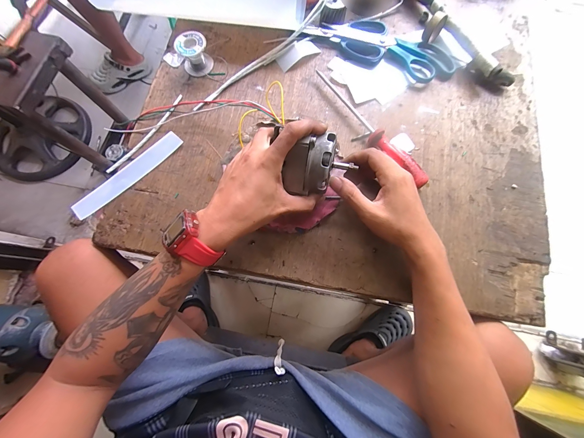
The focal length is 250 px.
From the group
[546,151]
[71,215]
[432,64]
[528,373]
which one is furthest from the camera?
[546,151]

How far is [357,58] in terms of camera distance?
17.14 inches

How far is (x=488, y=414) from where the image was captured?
249 millimetres

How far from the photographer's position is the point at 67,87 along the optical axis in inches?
42.22

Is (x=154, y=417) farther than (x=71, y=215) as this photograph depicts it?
No

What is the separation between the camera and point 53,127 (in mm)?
803

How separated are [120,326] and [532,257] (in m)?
0.523

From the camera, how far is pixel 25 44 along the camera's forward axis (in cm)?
69.5

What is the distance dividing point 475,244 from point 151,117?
53.5cm

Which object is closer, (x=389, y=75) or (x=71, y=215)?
(x=389, y=75)

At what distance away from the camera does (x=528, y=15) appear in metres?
0.468

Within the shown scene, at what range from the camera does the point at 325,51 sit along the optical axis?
1.451 feet

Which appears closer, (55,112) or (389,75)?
(389,75)

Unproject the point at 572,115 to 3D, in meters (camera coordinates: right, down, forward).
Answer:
(1.790, -0.659, 1.585)

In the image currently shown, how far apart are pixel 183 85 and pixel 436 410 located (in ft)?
1.926

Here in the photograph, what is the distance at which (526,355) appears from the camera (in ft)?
1.034

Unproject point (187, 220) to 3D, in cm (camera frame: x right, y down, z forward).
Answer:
(-10.7, 0.1, 25.6)

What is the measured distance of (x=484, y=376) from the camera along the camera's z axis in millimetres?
259

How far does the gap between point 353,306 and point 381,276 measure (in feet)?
1.650

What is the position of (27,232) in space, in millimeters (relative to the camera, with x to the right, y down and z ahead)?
(-1106, 58, 1036)

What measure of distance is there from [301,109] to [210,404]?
484 millimetres

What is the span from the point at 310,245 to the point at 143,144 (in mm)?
311

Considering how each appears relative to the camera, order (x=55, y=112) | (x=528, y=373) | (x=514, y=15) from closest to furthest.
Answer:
(x=528, y=373), (x=514, y=15), (x=55, y=112)
